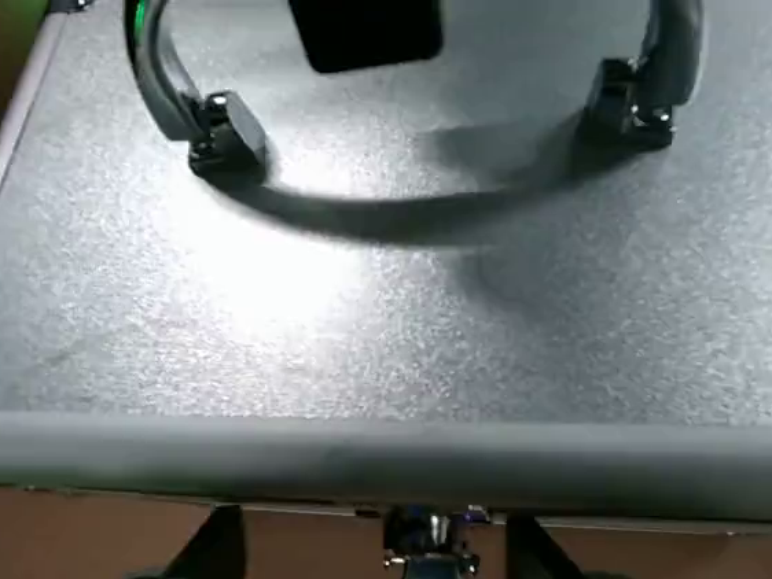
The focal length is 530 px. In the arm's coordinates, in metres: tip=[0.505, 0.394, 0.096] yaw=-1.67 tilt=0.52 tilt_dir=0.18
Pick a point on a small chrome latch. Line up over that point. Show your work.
Small chrome latch: at (433, 575)
Going straight down, the gripper lands at: (380, 517)
Gap right in the picture ~ 0.017 m
Gap up in the picture ~ -0.015 m
Picture right, in the arm's axes = (cos(yaw), sin(yaw)) = (cos(-1.67), sin(-1.67)) = (-0.099, -0.995)
Picture up, in the arm's axes = (-sin(yaw), cos(yaw)) = (0.995, -0.099)
Move = gap right * picture right + gap up * picture up = 0.017 * (-0.099, -0.995) + (-0.015) * (0.995, -0.099) = (-0.017, -0.015) m
Target = tip + move = (0.505, 0.394) + (-0.017, -0.015) = (0.488, 0.379) m
Distance to move = sqrt((-0.017)**2 + (-0.015)**2) = 0.023 m
Lined up to begin with (within 0.02 m)? 0.023 >= 0.02, so no
